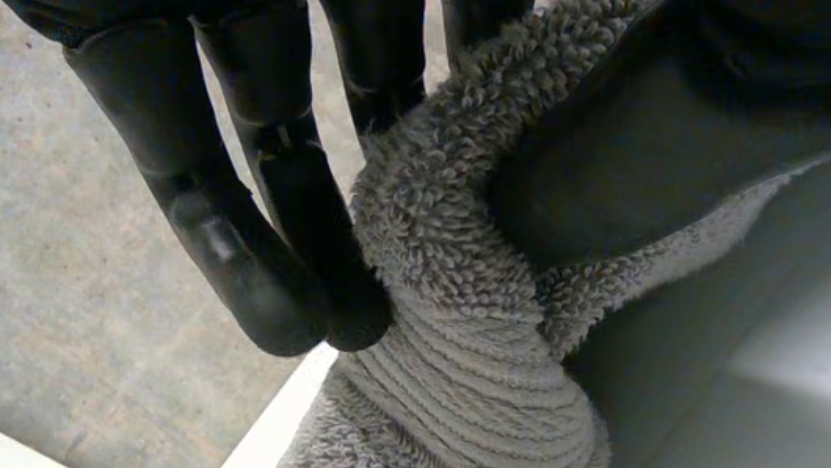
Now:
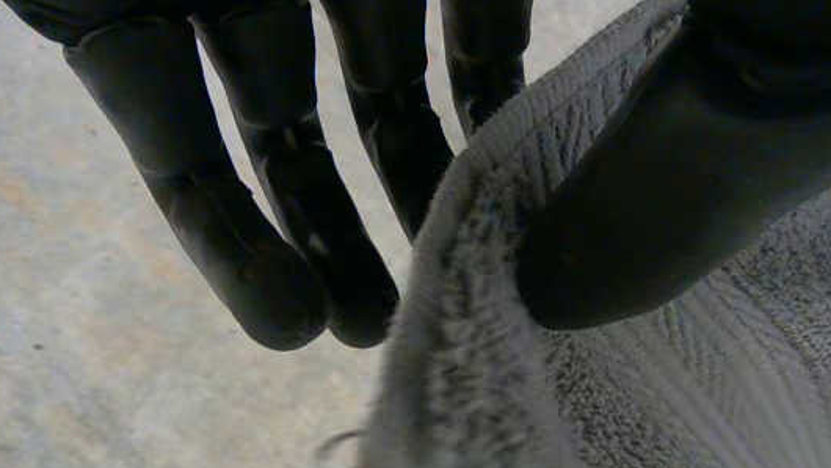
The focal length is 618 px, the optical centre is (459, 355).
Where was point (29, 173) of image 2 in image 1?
out of view
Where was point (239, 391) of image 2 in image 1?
[44, 191]
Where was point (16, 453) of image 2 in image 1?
out of view
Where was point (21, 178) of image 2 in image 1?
out of view
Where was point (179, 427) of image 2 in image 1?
out of view
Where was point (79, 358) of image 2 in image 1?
out of view
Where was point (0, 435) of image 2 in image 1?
out of view
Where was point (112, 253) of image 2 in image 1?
out of view
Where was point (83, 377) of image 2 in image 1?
out of view
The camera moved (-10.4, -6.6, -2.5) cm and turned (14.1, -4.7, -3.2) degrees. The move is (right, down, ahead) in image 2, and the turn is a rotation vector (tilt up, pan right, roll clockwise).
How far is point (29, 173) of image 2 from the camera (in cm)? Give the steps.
In image 1: out of view, so can't triangulate
Depth by eye ≈ 61.2 cm
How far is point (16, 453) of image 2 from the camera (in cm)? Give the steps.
In image 1: out of view, so can't triangulate
Depth by eye ≈ 61.0 cm
